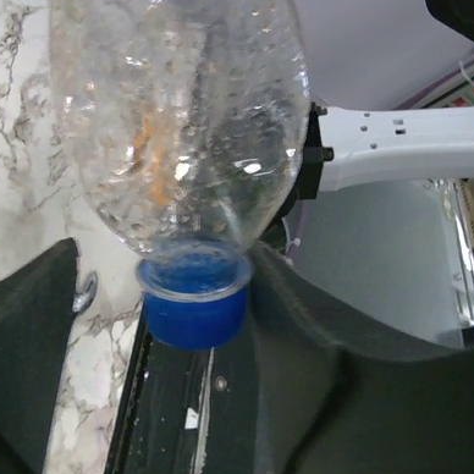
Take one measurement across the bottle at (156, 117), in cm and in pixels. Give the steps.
Actual size ≈ 5.5 cm
Edges: (59, 124), (308, 107)
Apparent size = √((308 - 59)² + (124 - 107)²) = 250 px
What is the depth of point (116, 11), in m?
0.089
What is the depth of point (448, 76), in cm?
66.6
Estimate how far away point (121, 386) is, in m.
0.379
